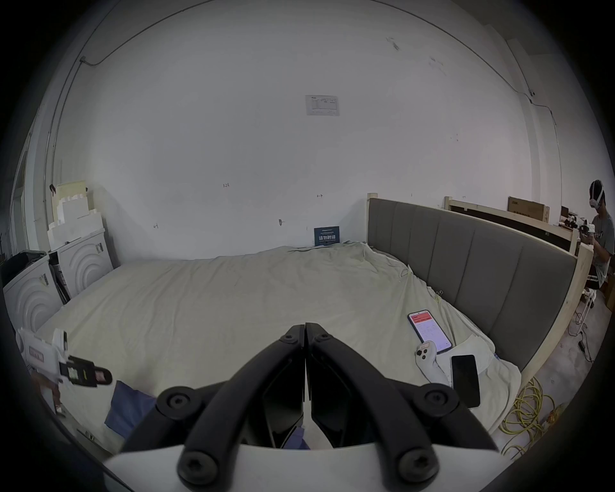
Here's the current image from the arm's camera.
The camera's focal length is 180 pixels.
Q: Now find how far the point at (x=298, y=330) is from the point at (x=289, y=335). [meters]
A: 0.010 meters.
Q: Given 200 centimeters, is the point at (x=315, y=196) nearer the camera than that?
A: Yes.
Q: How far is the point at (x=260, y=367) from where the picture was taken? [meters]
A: 0.062 meters.
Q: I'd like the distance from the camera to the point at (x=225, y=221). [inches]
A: 44.8 inches.
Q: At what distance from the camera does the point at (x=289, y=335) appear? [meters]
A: 0.090 meters.
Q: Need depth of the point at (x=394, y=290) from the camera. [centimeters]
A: 60.0 centimeters.
